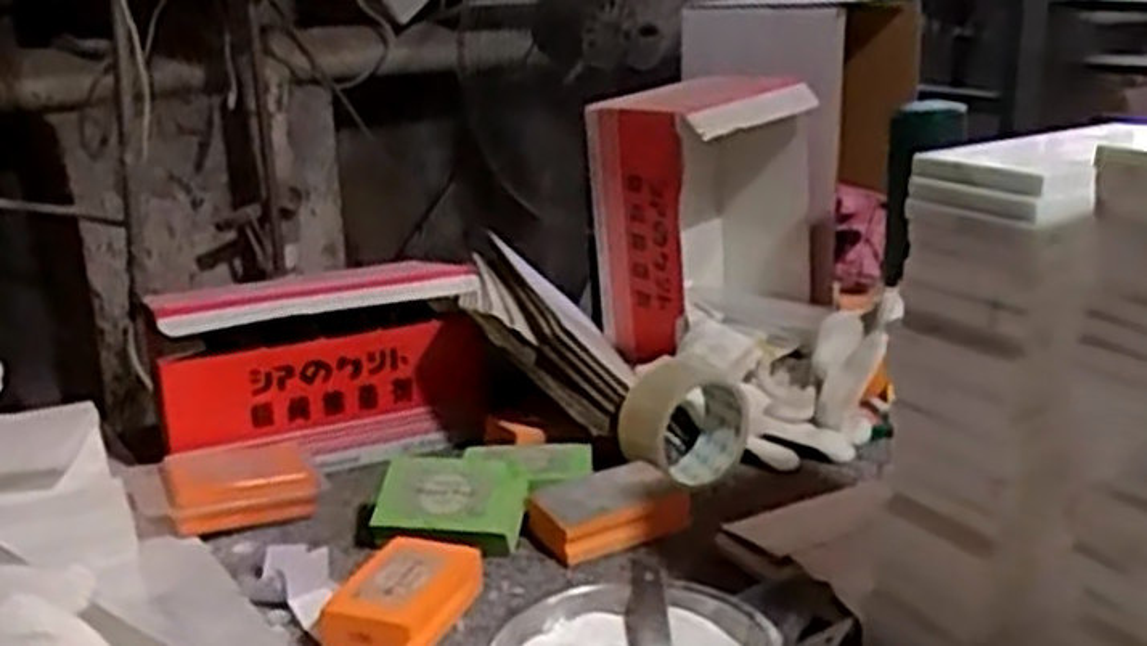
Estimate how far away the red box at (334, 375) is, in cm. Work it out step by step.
Opposite edges: (154, 393), (485, 348)
Real size: about 26.0 cm
Size in pixels = sqrt((485 - 154)^2 + (393 - 348)^2) = 334 px
Focal length: about 1180 px
Depth = focal length * real size / size in pixels = 1180 * 26.0 / 334 = 91.9 cm
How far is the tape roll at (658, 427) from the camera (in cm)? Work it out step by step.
Opposite edges: (627, 393), (745, 448)
Real size: about 9.5 cm
Size in pixels = sqrt((745 - 627)^2 + (448 - 393)^2) = 130 px
Depth = focal length * real size / size in pixels = 1180 * 9.5 / 130 = 86.2 cm
